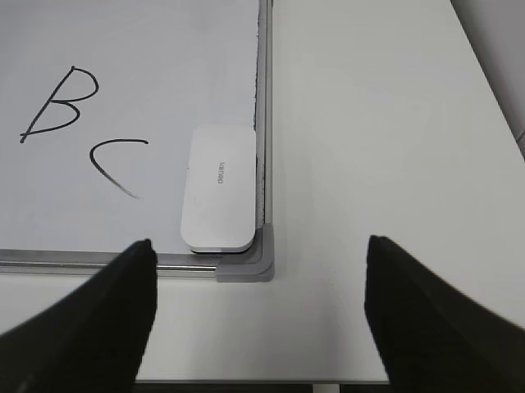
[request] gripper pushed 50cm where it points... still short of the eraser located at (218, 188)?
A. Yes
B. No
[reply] B. No
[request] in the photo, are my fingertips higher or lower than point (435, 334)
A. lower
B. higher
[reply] B. higher
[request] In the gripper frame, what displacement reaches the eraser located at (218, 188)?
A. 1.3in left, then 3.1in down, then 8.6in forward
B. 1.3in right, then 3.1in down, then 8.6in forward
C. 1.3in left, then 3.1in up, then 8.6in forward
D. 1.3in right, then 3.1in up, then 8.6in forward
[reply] A. 1.3in left, then 3.1in down, then 8.6in forward
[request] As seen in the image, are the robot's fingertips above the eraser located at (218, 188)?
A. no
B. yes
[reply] A. no
